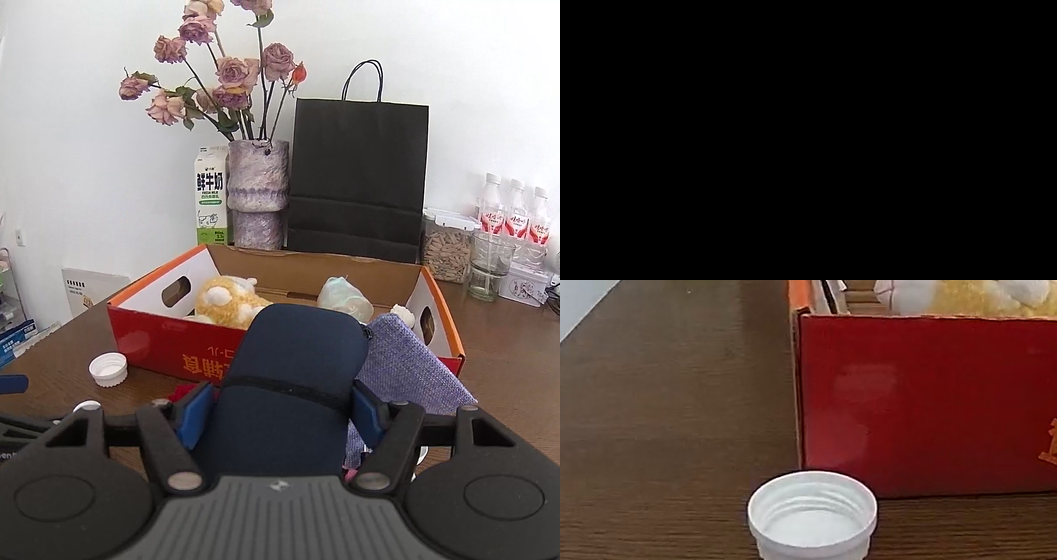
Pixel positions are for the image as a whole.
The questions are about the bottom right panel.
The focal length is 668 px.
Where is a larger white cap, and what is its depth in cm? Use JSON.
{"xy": [813, 524], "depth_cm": 21.4}
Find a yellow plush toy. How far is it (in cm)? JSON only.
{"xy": [1009, 282], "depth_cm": 26.6}
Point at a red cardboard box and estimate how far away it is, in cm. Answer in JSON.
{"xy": [1000, 411], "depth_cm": 22.5}
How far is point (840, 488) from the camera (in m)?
0.228
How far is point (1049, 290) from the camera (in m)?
0.275
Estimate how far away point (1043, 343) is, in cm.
21.0
